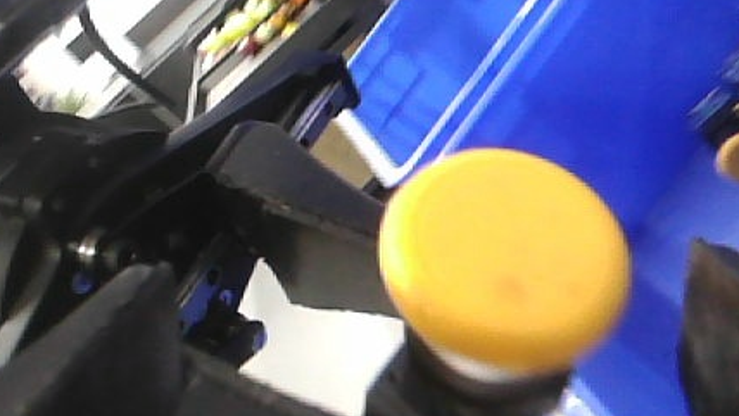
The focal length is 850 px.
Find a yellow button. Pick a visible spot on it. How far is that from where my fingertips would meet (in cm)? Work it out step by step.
Where the fingertips would meet: at (434, 318), depth: about 11.7 cm
Yellow button: at (505, 259), depth: about 12.6 cm
Forward = object depth - fingertip depth = 12.6 - 11.7 = 0.9 cm
Right of the fingertips: about 1.1 cm
Down from the fingertips: about -0.6 cm
Total distance = sqrt(forward^2 + right^2 + down^2) = sqrt(0.9^2 + 1.1^2 + (-0.6)^2) = 1.5 cm
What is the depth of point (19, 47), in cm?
19.5
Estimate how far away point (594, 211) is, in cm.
13.4
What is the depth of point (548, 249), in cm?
12.7
